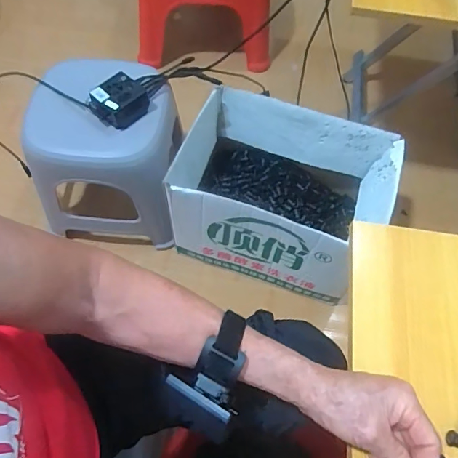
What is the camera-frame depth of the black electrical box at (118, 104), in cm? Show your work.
Edges: (97, 117), (141, 84)
True size across the line of sight ≈ 10.1 cm
Apparent size = √((141 - 97)² + (117 - 84)²) = 55 px
Focal length ≈ 420 px
Distance from the camera = focal length × true size / apparent size = 420 × 10.1 / 55 = 77.1 cm
